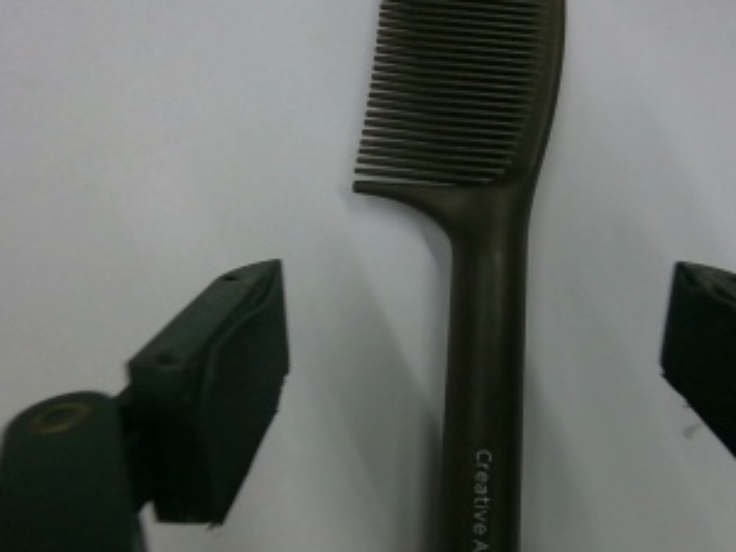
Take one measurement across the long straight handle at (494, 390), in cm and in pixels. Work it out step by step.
True span: about 1.7 cm
Edges: (447, 388), (521, 392)
Apparent span = sqrt((521 - 447)^2 + (392 - 388)^2) = 74 px
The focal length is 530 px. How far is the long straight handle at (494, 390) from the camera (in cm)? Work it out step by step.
Depth = focal length * true span / apparent span = 530 * 1.7 / 74 = 12.2 cm
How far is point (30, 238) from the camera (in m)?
0.128
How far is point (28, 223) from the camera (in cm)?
12.8
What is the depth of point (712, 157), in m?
0.152
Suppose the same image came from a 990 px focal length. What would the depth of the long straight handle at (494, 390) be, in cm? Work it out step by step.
Depth = focal length * true span / apparent span = 990 * 1.7 / 74 = 22.7 cm
